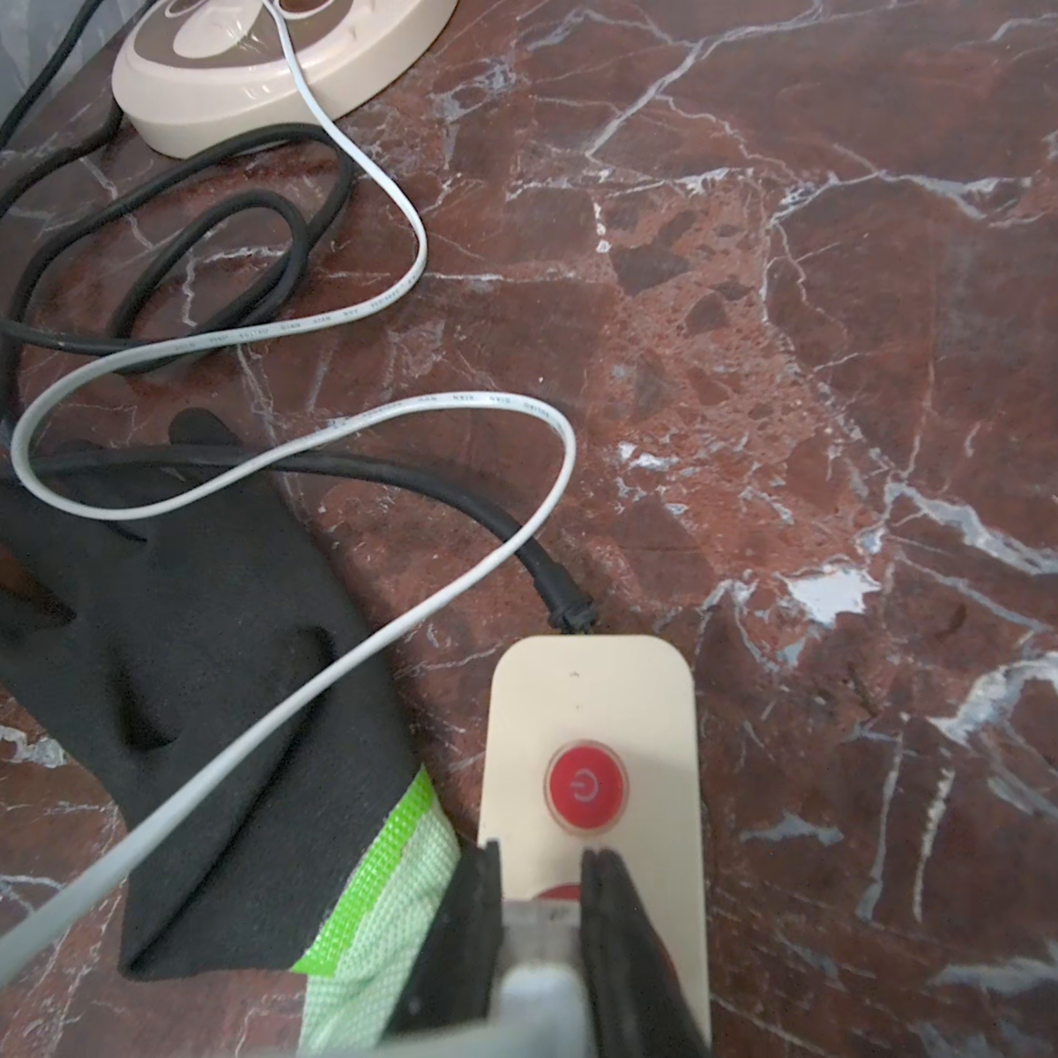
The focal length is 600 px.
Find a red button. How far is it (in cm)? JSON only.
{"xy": [587, 773], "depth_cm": 12.5}
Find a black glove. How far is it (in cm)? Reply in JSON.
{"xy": [212, 607], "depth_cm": 18.8}
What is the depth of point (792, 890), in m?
0.133
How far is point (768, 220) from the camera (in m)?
0.217
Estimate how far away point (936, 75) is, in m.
0.229
